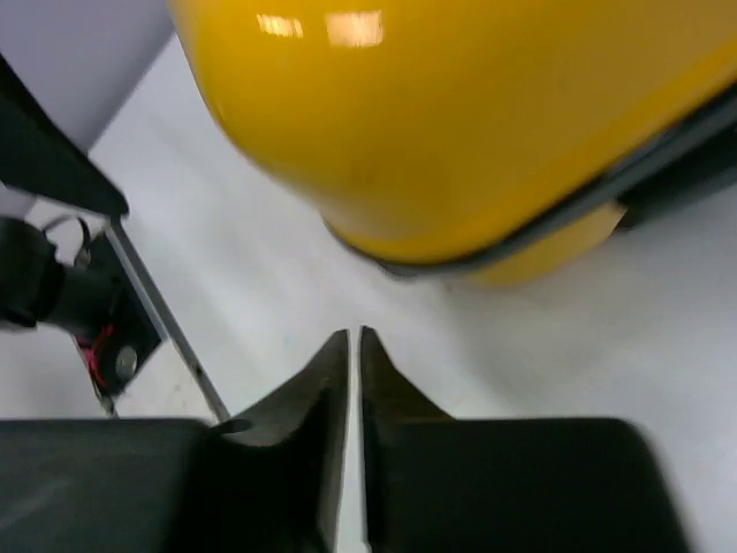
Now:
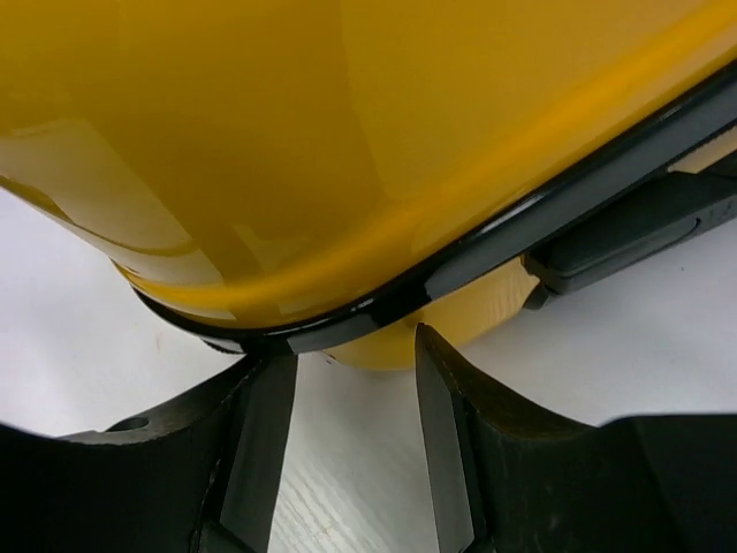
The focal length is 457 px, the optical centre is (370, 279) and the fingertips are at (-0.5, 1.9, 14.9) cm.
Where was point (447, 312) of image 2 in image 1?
[549, 247]
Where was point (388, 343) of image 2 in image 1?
[504, 271]
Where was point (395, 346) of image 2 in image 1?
[510, 272]
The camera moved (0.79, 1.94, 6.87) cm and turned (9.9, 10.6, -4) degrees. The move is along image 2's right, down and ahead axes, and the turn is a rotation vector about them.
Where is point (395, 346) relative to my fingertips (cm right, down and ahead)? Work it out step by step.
In image 1: (510, 272)
Lens distortion: too large to triangulate
Estimated depth ~ 16.5 cm
Right of the camera = (x - centre x) * depth / focal length = (395 - 370) * 16.5 / 457 = 0.9 cm
Down from the camera = (y - centre y) * depth / focal length = (346 - 279) * 16.5 / 457 = 2.4 cm
Offset = (right, down, depth) - fingertips = (0.9, 2.4, 16.5) - (-0.5, 1.9, 14.9) = (1.4, 0.5, 1.6) cm
Between the fingers? maybe
